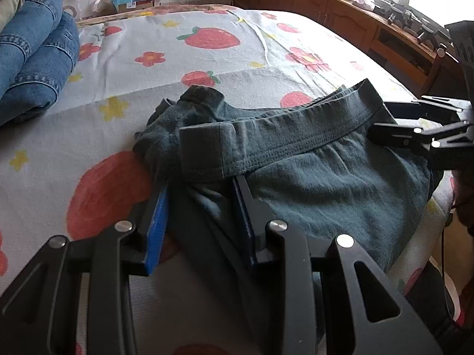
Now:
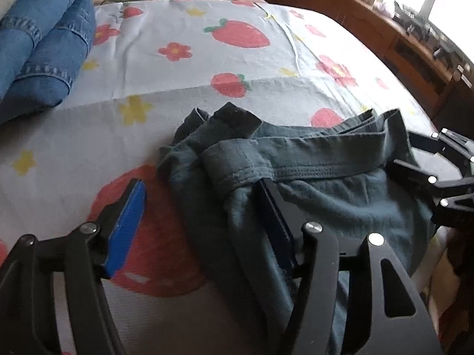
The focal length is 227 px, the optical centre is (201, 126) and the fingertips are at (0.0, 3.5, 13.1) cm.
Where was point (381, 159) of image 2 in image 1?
[353, 124]
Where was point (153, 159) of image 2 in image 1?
[130, 145]
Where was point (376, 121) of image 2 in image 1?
[343, 91]
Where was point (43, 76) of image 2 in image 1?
[33, 83]
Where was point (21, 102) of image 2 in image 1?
[15, 105]
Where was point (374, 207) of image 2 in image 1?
[353, 176]
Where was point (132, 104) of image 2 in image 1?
[112, 104]
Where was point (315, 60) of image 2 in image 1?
[285, 52]
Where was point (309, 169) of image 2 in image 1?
[278, 150]
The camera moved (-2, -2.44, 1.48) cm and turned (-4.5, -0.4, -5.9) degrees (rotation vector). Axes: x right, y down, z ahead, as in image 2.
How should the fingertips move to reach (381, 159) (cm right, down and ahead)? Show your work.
Same point in image 1: (353, 124)
Lens distortion: too large to triangulate
Depth ≈ 13.6 cm
Right of the camera ≈ 14.3 cm
Down from the camera ≈ 2.7 cm
Offset = (right, down, depth) − fingertips = (14.3, 2.7, 13.6) − (0.0, 3.5, 13.1) = (14.3, -0.8, 0.5) cm
Between the fingers? no
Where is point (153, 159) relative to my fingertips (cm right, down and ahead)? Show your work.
Same point in image 1: (130, 145)
Lens distortion: small
With the camera's turn undone = (130, 145) rotated by (4.5, 0.4, 5.9) degrees = (131, 120)
Disparity in y = 120 − 159 = -39 px
Pixels from centre = 120 − 126 = -6 px
Depth = (focal length × move down − pixels from centre × move ahead) / disparity = (227 × (-2.44) − (-6) × 1.48) / (-39) = (-553.88 − (-8.88)) / (-39) = -545 / (-39) = 14.0 cm
Right of the camera = (x − centre x) × depth / focal length = (153 − 201) × 14.0 / 227 = -3.0 cm
Down from the camera = (y − centre y) × depth / focal length = (159 − 126) × 14.0 / 227 = 2.0 cm
Offset = (right, down, depth) − fingertips = (-3.0, 2.0, 14.0) − (0.0, 3.5, 13.1) = (-3.0, -1.5, 0.9) cm
Between the fingers? maybe
